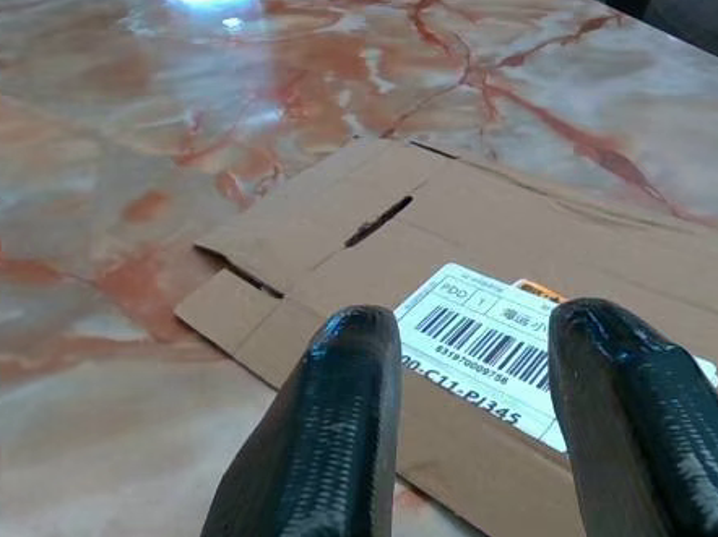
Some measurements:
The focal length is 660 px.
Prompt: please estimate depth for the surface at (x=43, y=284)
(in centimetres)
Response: About 27.4 centimetres from the camera.

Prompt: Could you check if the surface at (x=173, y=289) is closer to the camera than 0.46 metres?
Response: Yes.

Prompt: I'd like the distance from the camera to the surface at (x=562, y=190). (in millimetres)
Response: The camera is 274 millimetres from the surface at (x=562, y=190).

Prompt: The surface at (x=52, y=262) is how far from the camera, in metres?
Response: 0.285 metres from the camera.

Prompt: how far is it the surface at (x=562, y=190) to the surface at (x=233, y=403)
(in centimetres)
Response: It's about 16.0 centimetres.

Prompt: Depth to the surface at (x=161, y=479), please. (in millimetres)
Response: I'd say 193 millimetres.

